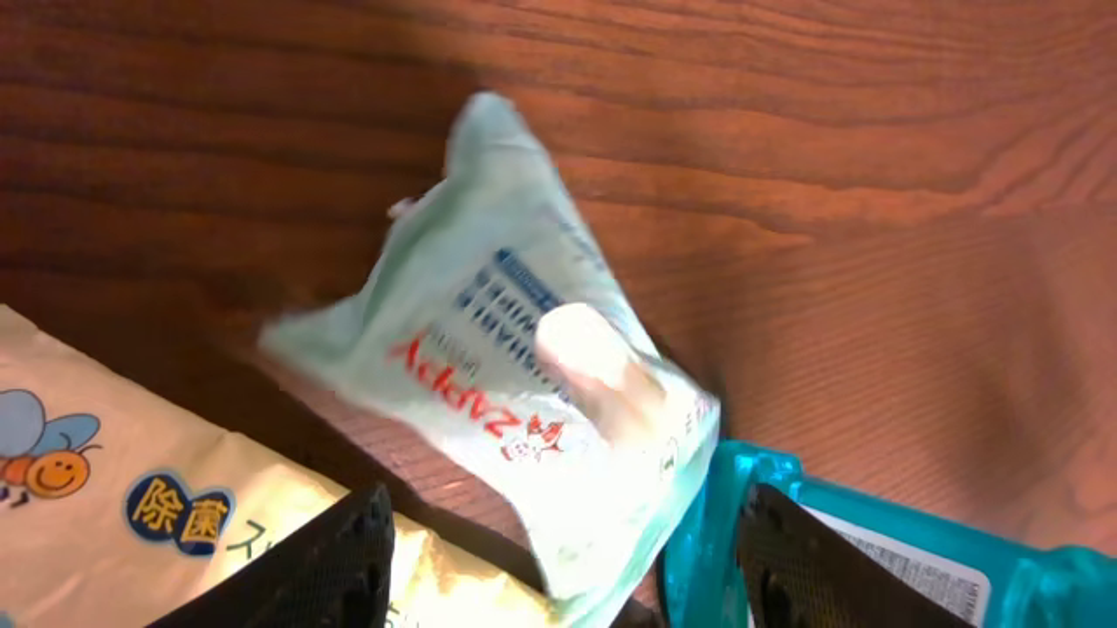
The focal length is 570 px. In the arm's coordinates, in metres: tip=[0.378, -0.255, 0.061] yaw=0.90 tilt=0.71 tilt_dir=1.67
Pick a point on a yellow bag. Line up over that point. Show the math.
Yellow bag: pixel (140, 489)
Where the gripper would land: (447, 452)
Gap right in the image ≈ -0.061 m
Gap up in the image ≈ 0.001 m
Image right, in the arm's axes = (cos(yaw), sin(yaw)) = (cos(0.90), sin(0.90)) = (0.622, 0.783)
Image up, in the arm's axes = (-sin(yaw), cos(yaw)) = (-0.783, 0.622)
Move = gap right × image right + gap up × image up = -0.061 × (0.622, 0.783) + 0.001 × (-0.783, 0.622) = (-0.039, -0.047) m
New position = tip + move = (0.378, -0.255) + (-0.039, -0.047) = (0.339, -0.302) m
Distance to move = √((-0.039)² + (-0.047)²) = 0.061 m
Lined up already (within 0.02 m)? 0.061 ≥ 0.02, so no
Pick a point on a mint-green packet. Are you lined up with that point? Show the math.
Mint-green packet: pixel (524, 341)
Where the gripper would land: (447, 452)
Gap right in the image ≈ 0.015 m
Gap up in the image ≈ 0.027 m
Image right, in the arm's axes = (cos(yaw), sin(yaw)) = (cos(0.90), sin(0.90)) = (0.622, 0.783)
Image up, in the arm's axes = (-sin(yaw), cos(yaw)) = (-0.783, 0.622)
Move = gap right × image right + gap up × image up = 0.015 × (0.622, 0.783) + 0.027 × (-0.783, 0.622) = (-0.012, 0.029) m
New position = tip + move = (0.378, -0.255) + (-0.012, 0.029) = (0.366, -0.226) m
Distance to move = √((-0.012)² + 0.029²) = 0.031 m
Lined up (within 0.02 m)? 0.031 ≥ 0.02, so no
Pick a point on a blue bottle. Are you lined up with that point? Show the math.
Blue bottle: pixel (908, 550)
Where the gripper would land: (447, 452)
Gap right in the image ≈ 0.098 m
Gap up in the image ≈ -0.024 m
Image right, in the arm's axes = (cos(yaw), sin(yaw)) = (cos(0.90), sin(0.90)) = (0.622, 0.783)
Image up, in the arm's axes = (-sin(yaw), cos(yaw)) = (-0.783, 0.622)
Move = gap right × image right + gap up × image up = 0.098 × (0.622, 0.783) + (-0.024) × (-0.783, 0.622) = (0.080, 0.062) m
New position = tip + move = (0.378, -0.255) + (0.080, 0.062) = (0.458, -0.193) m
Distance to move = √(0.080² + 0.062²) = 0.101 m
Lined up (within 0.02 m)? 0.101 ≥ 0.02, so no
